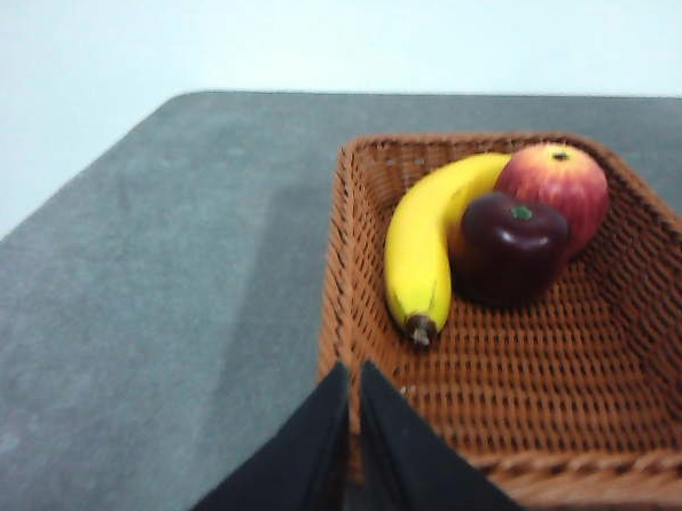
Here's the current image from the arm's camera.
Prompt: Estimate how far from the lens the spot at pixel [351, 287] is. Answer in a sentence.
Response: The camera is 23.6 centimetres from the spot at pixel [351, 287].

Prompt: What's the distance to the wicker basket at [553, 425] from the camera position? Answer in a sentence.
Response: The depth is 23.5 centimetres.

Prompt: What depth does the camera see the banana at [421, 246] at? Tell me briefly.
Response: Depth: 28.5 centimetres.

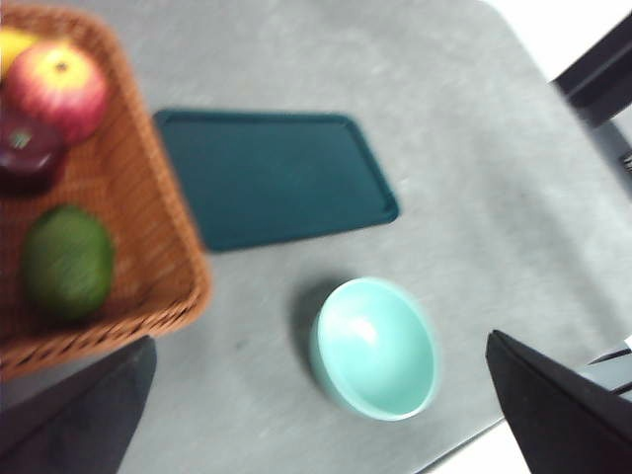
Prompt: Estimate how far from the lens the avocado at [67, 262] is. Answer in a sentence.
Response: The camera is 28.8 centimetres from the avocado at [67, 262].

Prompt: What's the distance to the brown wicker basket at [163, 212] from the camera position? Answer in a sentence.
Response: The depth is 34.0 centimetres.

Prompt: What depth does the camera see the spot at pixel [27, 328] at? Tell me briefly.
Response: Depth: 30.4 centimetres.

